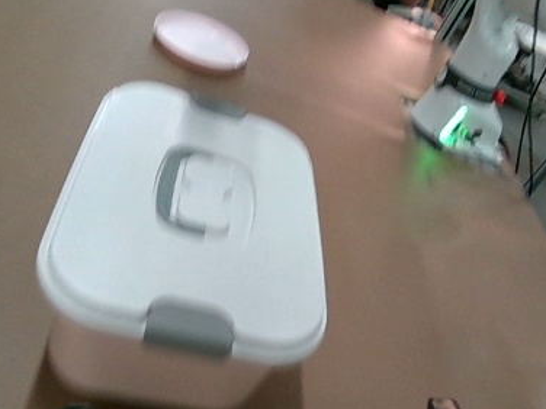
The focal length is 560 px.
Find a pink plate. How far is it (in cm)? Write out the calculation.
Location: (209, 47)
Edge pixels: (155, 19), (244, 64)
Size in pixels = √((244 − 155)² + (64 − 19)²) = 100 px
Real size ≈ 18.8 cm
Depth = focal length × real size ÷ size in pixels = 560 × 18.8 ÷ 100 = 105.3 cm
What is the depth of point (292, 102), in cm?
108.2
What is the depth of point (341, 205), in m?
0.892
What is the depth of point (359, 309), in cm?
72.9
